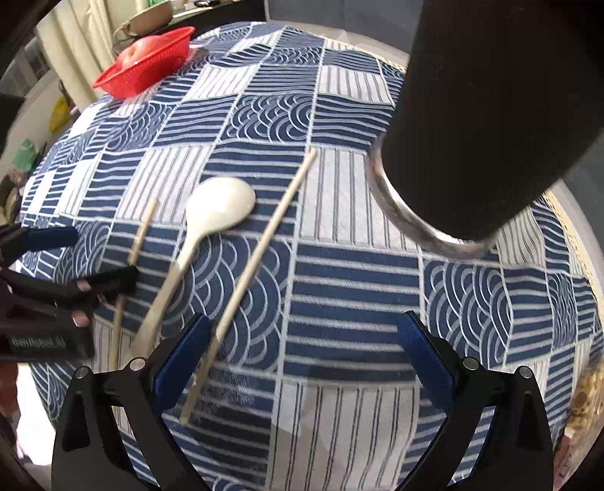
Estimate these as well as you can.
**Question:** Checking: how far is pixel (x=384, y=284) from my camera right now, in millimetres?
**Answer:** roughly 120 millimetres

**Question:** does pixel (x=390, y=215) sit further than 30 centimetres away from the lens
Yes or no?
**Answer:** no

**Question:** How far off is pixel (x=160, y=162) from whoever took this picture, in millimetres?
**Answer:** roughly 158 millimetres

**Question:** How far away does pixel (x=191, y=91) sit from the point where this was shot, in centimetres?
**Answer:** roughly 19.7 centimetres

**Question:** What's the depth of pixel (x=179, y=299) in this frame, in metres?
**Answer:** roughly 0.119 metres

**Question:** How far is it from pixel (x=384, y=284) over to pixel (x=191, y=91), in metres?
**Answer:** roughly 0.274 metres

